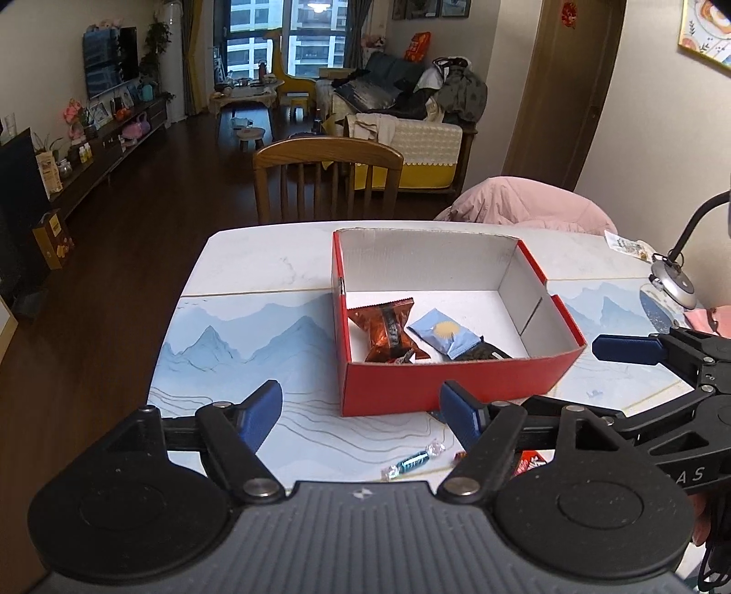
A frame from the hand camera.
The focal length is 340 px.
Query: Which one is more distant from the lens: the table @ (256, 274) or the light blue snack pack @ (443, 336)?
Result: the table
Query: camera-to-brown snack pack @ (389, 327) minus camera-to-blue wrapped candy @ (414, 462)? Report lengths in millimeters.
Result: 66 millimetres
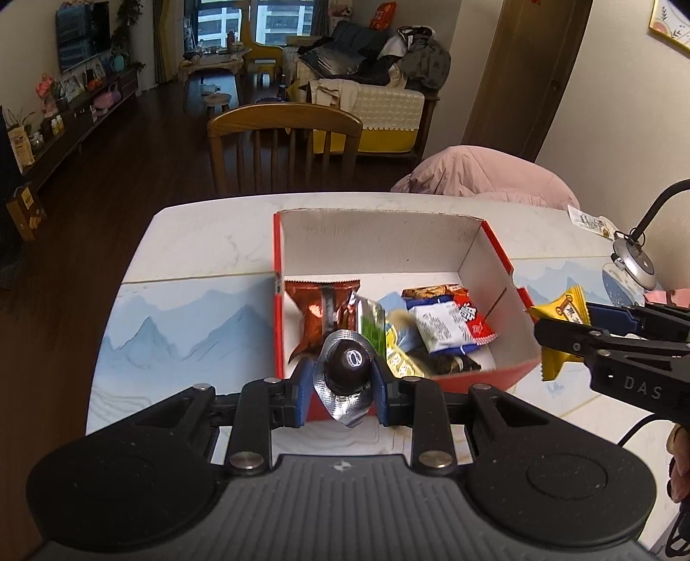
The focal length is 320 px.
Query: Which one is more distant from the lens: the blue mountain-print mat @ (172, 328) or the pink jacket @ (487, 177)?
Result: the pink jacket
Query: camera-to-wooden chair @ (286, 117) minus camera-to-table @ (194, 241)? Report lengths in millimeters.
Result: 366 millimetres
